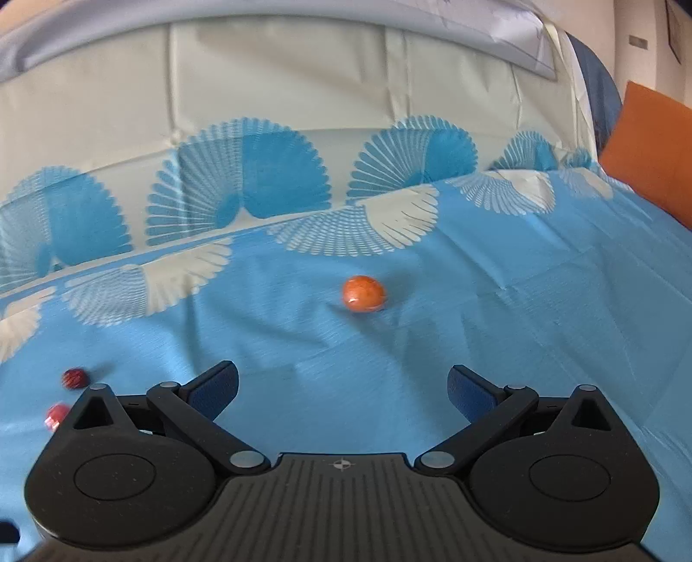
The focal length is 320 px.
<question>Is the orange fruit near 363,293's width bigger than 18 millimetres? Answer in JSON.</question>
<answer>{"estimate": true}</answer>
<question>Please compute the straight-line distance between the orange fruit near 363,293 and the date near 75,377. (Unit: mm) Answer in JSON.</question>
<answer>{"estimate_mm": 293}</answer>
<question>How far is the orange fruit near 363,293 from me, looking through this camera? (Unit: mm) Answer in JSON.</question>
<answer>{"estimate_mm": 290}</answer>
